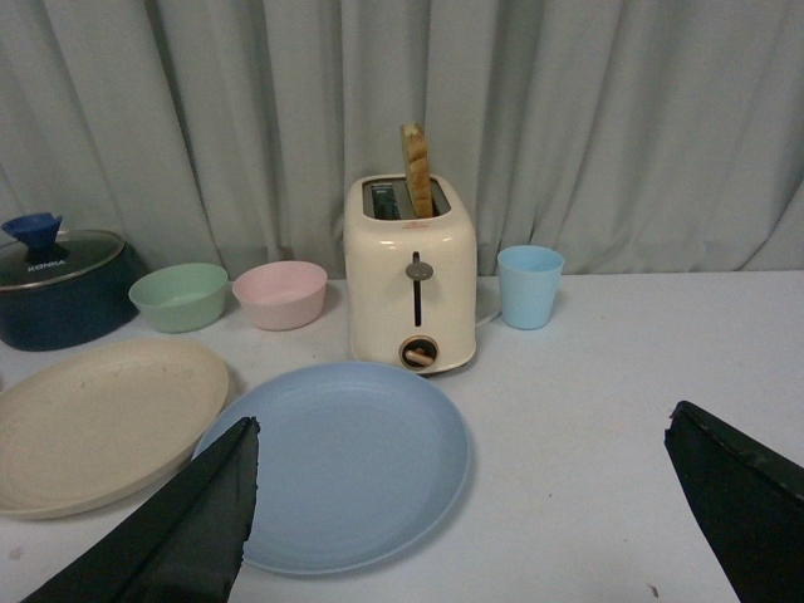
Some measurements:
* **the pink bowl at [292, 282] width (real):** 113 mm
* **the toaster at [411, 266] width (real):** 126 mm
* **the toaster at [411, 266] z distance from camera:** 451 mm
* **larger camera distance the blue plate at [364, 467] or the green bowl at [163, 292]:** the green bowl
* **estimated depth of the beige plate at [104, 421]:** 476 mm
